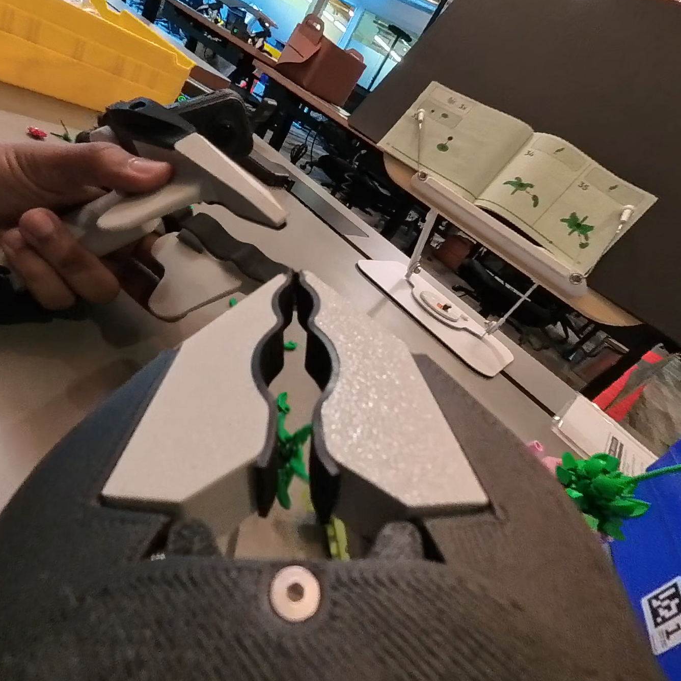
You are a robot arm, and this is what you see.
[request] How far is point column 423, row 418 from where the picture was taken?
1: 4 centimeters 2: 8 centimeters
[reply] 2: 8 centimeters
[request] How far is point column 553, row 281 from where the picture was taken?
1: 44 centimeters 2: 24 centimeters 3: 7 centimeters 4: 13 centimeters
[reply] 1: 44 centimeters
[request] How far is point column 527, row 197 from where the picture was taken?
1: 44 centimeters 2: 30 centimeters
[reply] 1: 44 centimeters
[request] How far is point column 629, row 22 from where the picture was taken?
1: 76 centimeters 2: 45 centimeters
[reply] 2: 45 centimeters
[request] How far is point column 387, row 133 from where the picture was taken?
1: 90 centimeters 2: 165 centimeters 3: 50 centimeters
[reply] 3: 50 centimeters
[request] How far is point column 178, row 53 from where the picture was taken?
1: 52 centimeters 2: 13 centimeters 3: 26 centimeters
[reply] 1: 52 centimeters
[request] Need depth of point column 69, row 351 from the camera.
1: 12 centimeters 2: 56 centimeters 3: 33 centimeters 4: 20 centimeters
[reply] 4: 20 centimeters
